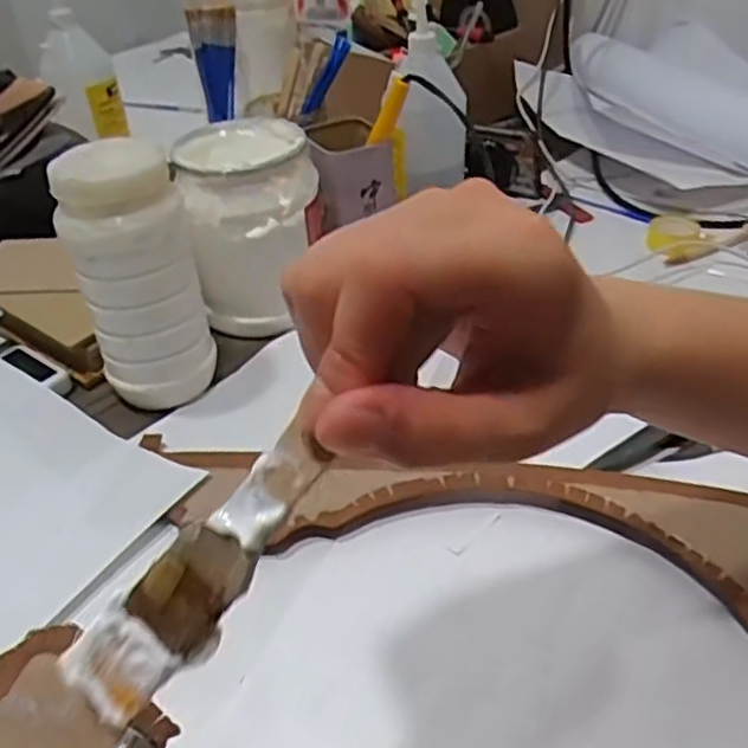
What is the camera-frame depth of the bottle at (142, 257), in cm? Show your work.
Opposite edges: (94, 142), (183, 405)
Actual span across the line of sight ~ 19.4 cm
Span in the image = sqrt((183 - 94)**2 + (405 - 142)**2) = 278 px
Focal length ~ 760 px
Distance = focal length * actual span / span in the image = 760 * 19.4 / 278 = 53.0 cm
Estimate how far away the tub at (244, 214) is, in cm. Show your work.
Opposite edges: (230, 120), (282, 333)
Actual span across the line of sight ~ 18.2 cm
Span in the image = sqrt((282 - 230)**2 + (333 - 120)**2) = 219 px
Distance = focal length * actual span / span in the image = 760 * 18.2 / 219 = 63.2 cm
